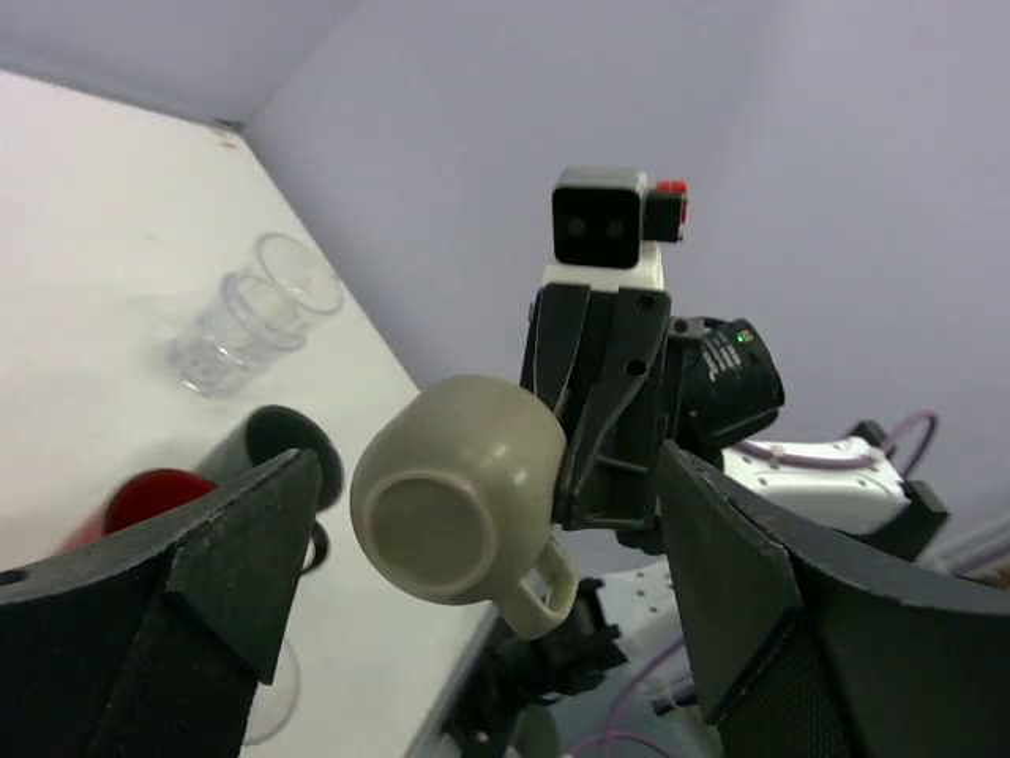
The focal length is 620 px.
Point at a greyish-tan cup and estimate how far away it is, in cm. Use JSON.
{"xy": [453, 482], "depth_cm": 16.5}
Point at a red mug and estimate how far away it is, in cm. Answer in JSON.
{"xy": [155, 490], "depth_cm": 36.1}
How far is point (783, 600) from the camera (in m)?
0.078
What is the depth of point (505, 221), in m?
0.832
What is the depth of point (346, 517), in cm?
58.9
